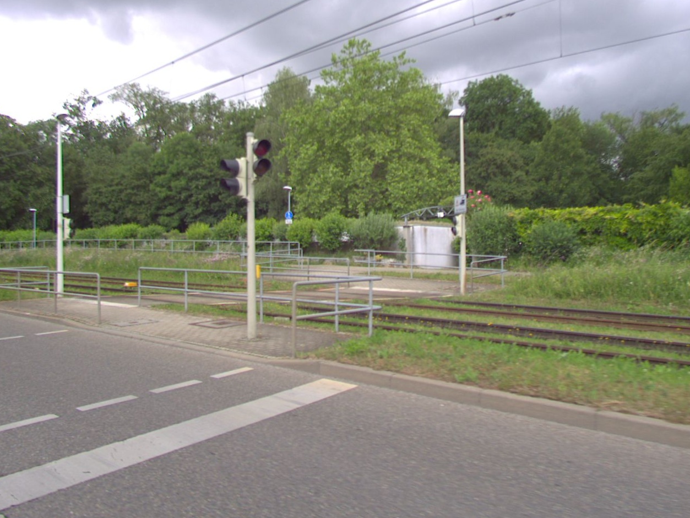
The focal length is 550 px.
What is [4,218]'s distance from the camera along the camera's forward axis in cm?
6627

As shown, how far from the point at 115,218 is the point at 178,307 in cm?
6605

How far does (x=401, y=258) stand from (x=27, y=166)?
67.6m

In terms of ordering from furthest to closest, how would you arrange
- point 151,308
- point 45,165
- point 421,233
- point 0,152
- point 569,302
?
point 45,165
point 0,152
point 421,233
point 569,302
point 151,308

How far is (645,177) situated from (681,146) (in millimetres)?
5798

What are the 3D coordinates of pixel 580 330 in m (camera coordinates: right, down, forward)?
(4.39, 1.30, 10.34)

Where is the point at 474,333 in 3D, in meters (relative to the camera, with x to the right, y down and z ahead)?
(2.36, 1.32, 10.11)

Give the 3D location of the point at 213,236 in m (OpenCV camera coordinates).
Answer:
(-8.26, -1.37, 34.37)

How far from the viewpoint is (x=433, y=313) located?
13.1 metres

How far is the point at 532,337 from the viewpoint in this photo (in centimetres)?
947

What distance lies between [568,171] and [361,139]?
3228cm

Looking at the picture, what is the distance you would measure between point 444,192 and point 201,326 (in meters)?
40.1

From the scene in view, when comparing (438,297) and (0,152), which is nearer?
(438,297)

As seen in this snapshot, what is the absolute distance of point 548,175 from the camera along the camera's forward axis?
6531 centimetres

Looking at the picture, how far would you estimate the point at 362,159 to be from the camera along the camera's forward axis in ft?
155

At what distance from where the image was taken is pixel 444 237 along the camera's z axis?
94.3 ft

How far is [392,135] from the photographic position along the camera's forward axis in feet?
158

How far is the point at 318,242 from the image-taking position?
32959mm

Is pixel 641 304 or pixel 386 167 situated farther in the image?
pixel 386 167

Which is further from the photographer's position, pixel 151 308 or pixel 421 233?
pixel 421 233

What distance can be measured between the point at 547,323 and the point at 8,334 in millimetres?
10506

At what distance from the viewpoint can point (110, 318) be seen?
37.6ft

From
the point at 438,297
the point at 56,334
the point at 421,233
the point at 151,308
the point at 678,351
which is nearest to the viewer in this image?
the point at 678,351
